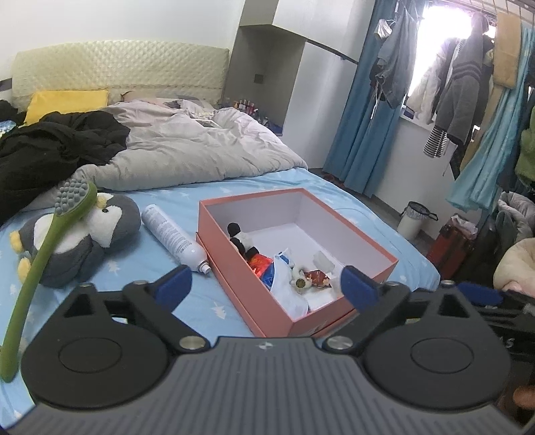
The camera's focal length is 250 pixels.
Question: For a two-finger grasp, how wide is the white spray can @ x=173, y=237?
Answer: 5.9 centimeters.

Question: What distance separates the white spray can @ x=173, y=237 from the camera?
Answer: 51.8 centimeters.

